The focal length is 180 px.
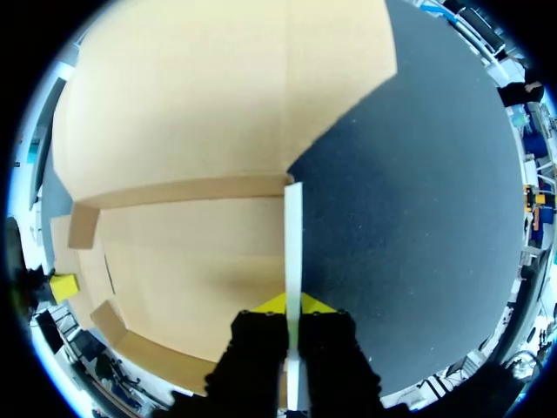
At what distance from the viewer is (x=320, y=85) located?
3.93 inches

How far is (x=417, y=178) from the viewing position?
105 mm

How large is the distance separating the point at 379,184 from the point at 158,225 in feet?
0.513

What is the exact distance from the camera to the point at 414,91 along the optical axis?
0.099m

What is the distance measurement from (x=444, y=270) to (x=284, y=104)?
0.177m

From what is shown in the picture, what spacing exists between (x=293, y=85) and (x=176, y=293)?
16.9 cm

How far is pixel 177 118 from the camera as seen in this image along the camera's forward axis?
3.80 inches

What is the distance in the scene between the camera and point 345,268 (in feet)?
0.358

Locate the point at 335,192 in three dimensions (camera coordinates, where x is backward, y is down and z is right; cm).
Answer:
(-10.6, -1.9, 2.6)

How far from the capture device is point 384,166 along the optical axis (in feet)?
0.342

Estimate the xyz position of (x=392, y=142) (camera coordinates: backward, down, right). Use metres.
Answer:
(-0.103, -0.056, 0.069)

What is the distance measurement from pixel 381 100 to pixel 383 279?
0.130m

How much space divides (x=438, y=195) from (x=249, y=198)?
139mm

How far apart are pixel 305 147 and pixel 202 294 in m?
0.117

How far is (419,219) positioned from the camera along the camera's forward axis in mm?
107

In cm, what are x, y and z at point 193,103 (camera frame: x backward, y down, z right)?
(-9.5, -8.7, -7.0)

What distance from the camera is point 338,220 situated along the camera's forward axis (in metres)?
0.107

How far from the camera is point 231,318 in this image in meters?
0.113
